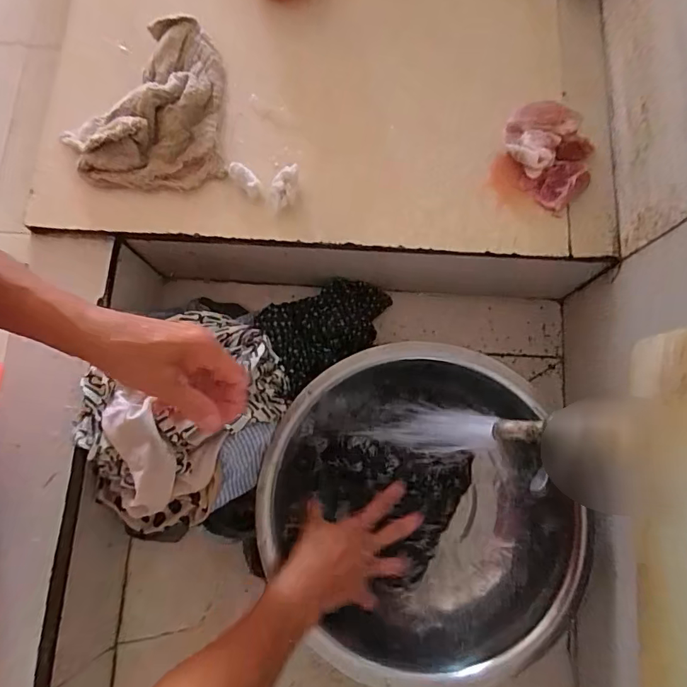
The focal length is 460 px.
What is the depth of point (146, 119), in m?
0.483
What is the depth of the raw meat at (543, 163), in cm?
49.3
